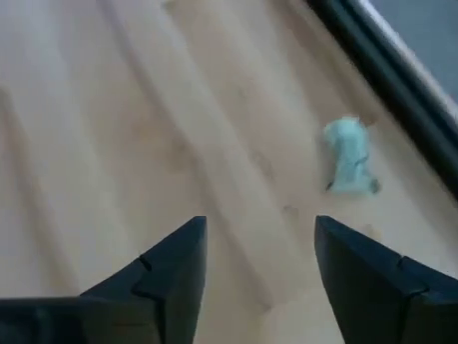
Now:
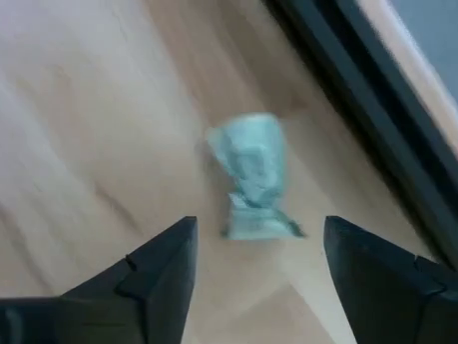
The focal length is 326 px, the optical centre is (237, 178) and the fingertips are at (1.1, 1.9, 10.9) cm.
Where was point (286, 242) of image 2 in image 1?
[367, 194]
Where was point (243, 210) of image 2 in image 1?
[345, 169]
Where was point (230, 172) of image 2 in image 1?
[336, 150]
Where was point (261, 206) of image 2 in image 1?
[355, 167]
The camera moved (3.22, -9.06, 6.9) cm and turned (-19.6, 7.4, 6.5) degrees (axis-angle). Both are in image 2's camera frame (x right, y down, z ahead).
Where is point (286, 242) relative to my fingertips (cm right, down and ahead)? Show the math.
Match in image 1: (367, 194)
Lens distortion: small
With the camera's turn undone = (367, 194) rotated by (19.6, -7.4, -6.5) degrees = (320, 69)
Parallax in y = 69 − 242 = -173 px
Pixels from centre = 69 − 178 = -109 px
Depth = (focal length × move down − pixels from centre × move ahead) / parallax = (326 × (-9.06) − (-109) × 6.9) / (-173) = (-2953.56 − (-752.1)) / (-173) = -2201.46 / (-173) = 12.7 cm
Right of the camera = (x − centre x) × depth / focal length = (286 − 237) × 12.7 / 326 = 1.9 cm
Down from the camera = (y − centre y) × depth / focal length = (242 − 178) × 12.7 / 326 = 2.5 cm
From the fingertips = (right, down, depth) − fingertips = (1.9, 2.5, 12.7) − (1.1, 1.9, 10.9) = (0.8, 0.6, 1.8) cm
Is that point where the fingertips would close? maybe
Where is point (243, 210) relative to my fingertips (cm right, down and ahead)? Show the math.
Match in image 1: (345, 169)
Lens distortion: small
With the camera's turn undone = (345, 169) rotated by (19.6, -7.4, -6.5) degrees = (298, 43)
Parallax in y = 43 − 210 = -167 px
Pixels from centre = 43 − 178 = -135 px
Depth = (focal length × move down − pixels from centre × move ahead) / parallax = (326 × (-9.06) − (-135) × 6.9) / (-167) = (-2953.56 − (-931.5)) / (-167) = -2022.06 / (-167) = 12.1 cm
Right of the camera = (x − centre x) × depth / focal length = (243 − 237) × 12.1 / 326 = 0.2 cm
Down from the camera = (y − centre y) × depth / focal length = (210 − 178) × 12.1 / 326 = 1.2 cm
From the fingertips = (right, down, depth) − fingertips = (0.2, 1.2, 12.1) − (1.1, 1.9, 10.9) = (-0.9, -0.7, 1.2) cm
Is that point where the fingertips would close? maybe
